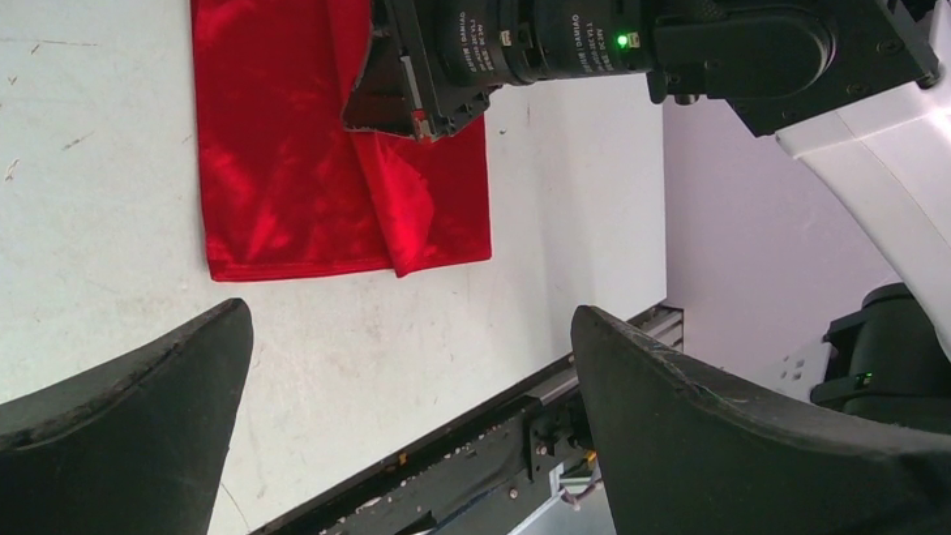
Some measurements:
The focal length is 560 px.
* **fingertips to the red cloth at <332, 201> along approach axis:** 20.0 centimetres
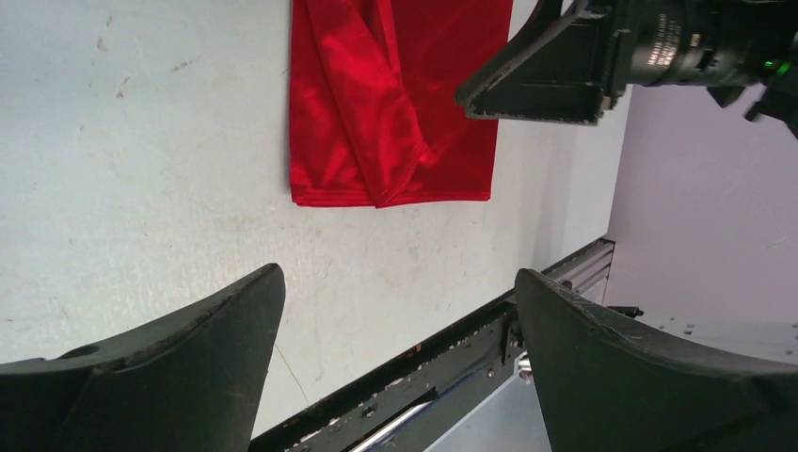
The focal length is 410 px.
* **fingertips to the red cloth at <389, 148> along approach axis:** 15.1 centimetres
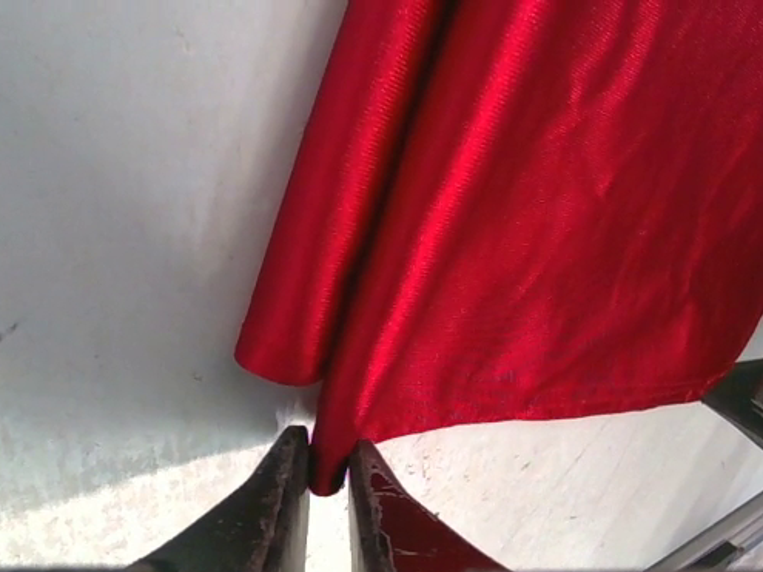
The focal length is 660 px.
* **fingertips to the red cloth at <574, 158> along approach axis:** 5.9 centimetres
